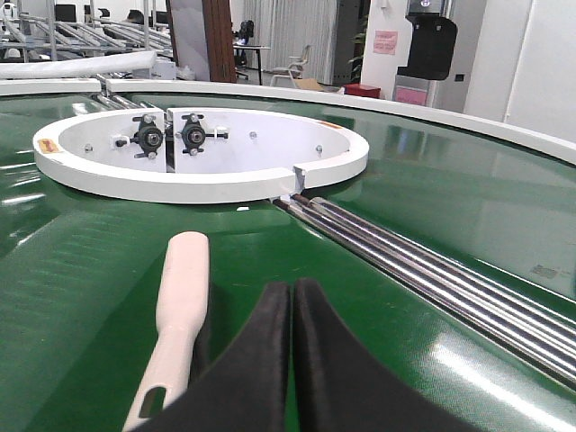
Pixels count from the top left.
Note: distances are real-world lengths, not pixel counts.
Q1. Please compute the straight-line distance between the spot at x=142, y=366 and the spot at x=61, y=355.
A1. Close to 65 millimeters.

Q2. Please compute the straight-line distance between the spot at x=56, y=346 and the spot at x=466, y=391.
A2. Close to 324 millimeters.

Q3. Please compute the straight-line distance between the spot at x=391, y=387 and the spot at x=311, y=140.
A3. Close to 1036 millimeters.

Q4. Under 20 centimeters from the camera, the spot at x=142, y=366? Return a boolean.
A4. False

